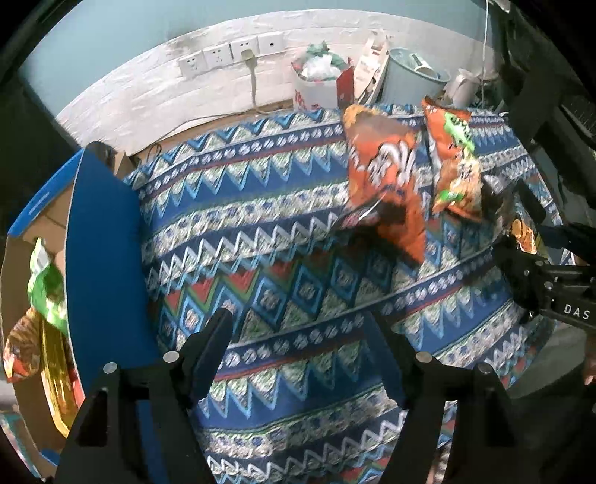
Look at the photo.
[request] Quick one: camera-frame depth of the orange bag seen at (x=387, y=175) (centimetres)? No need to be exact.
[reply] 16
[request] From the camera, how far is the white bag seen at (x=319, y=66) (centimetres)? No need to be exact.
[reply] 51
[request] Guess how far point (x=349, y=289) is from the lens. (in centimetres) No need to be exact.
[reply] 20
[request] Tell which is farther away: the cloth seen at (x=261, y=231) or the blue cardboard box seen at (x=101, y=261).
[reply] cloth
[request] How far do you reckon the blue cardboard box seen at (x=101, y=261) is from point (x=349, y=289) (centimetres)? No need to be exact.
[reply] 22
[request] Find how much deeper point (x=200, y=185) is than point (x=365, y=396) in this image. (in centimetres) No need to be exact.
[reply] 5
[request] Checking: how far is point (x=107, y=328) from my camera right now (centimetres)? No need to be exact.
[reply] 12
